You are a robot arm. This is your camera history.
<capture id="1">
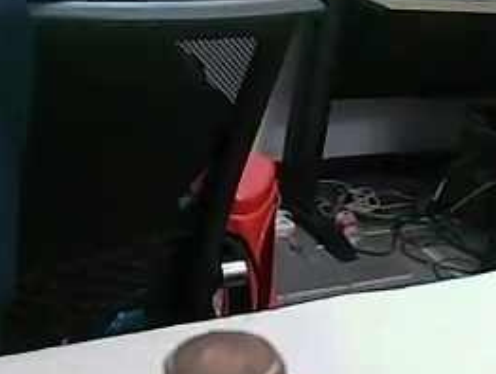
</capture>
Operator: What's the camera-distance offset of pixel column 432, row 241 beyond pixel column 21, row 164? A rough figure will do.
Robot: Roughly 1.7 meters.
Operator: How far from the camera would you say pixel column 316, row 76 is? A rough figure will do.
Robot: Roughly 2.4 meters.
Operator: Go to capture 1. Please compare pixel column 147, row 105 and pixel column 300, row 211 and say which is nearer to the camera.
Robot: I'd say pixel column 147, row 105.
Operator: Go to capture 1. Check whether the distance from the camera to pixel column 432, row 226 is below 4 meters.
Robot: Yes.
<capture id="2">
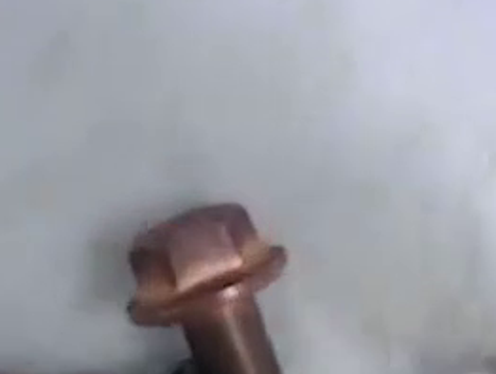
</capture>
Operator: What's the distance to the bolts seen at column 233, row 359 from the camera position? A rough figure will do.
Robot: The bolts seen at column 233, row 359 sits about 0.1 meters away.
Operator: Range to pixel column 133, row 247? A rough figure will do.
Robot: 0.1 meters.
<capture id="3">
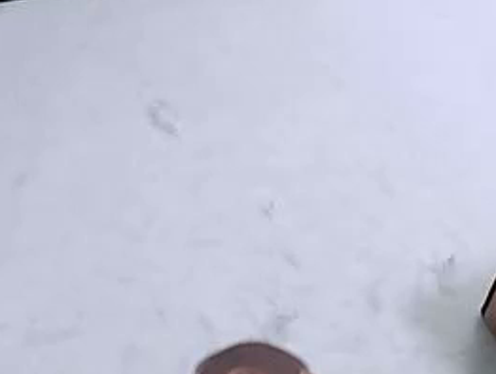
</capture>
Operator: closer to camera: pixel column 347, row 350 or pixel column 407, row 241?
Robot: Pixel column 347, row 350, it seems.
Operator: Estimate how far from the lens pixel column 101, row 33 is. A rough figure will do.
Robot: 0.6 meters, roughly.
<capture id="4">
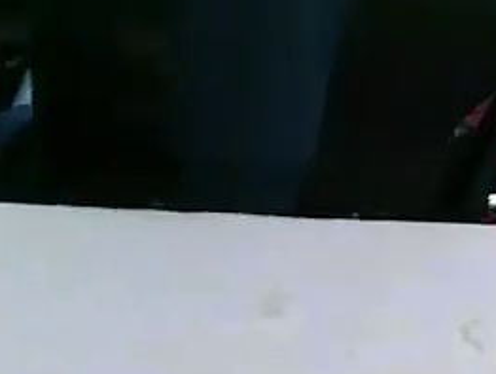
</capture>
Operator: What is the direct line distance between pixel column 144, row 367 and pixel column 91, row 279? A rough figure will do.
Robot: Approximately 0.1 meters.
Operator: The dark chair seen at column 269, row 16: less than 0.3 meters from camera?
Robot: No.
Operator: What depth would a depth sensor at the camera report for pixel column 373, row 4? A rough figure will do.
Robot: Looks like 0.8 meters.
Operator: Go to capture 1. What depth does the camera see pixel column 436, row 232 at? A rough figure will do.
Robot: Roughly 2.4 meters.
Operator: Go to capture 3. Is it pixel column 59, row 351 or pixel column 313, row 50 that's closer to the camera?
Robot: Pixel column 59, row 351 is nearer.
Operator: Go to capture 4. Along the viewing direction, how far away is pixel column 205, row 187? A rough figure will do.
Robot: About 0.8 meters.
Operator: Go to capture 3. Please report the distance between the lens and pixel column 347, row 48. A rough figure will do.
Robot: 0.6 meters from the camera.
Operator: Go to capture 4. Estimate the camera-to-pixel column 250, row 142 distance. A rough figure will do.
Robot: It's 0.8 meters away.
